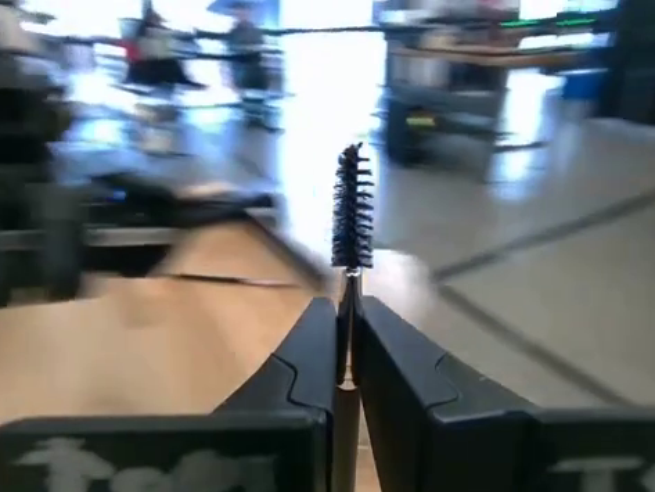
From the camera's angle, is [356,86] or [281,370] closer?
[281,370]

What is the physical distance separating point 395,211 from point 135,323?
244.1 centimetres

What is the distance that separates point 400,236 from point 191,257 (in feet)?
6.535

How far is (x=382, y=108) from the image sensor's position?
3.530m

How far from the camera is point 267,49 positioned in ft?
14.240

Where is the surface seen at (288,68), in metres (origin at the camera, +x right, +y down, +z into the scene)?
(-0.395, -1.794, 4.517)

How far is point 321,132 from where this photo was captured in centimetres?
433.1

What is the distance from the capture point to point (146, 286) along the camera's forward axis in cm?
54.1

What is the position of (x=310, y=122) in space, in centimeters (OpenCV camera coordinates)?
(-17.5, -127.5, 463.7)

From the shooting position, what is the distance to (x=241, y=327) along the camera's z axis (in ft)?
1.545

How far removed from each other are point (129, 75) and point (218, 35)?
907 mm

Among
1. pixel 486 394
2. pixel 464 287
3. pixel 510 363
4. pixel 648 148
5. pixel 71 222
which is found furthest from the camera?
pixel 648 148

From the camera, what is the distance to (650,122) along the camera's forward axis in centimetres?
396.7

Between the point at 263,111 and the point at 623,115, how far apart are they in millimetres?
3333

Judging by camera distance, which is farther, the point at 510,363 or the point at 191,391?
the point at 510,363

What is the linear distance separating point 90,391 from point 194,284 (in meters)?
0.181

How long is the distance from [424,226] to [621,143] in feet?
8.596

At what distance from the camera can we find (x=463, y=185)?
3181 millimetres

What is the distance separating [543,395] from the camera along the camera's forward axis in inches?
58.56

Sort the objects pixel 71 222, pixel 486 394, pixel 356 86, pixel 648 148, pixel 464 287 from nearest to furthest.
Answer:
pixel 486 394 < pixel 71 222 < pixel 464 287 < pixel 648 148 < pixel 356 86

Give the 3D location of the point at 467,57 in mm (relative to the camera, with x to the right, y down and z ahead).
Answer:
(940, -1269, 3042)

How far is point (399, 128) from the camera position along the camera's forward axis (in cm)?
343.1

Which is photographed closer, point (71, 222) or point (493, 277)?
point (71, 222)
